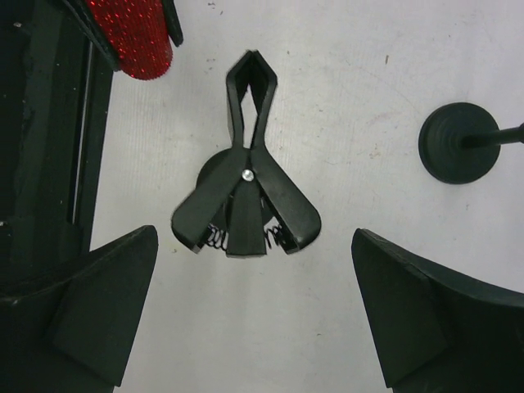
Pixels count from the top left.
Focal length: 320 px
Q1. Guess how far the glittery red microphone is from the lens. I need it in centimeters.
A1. 17.8 centimetres

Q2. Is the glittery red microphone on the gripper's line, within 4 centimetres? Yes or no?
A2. No

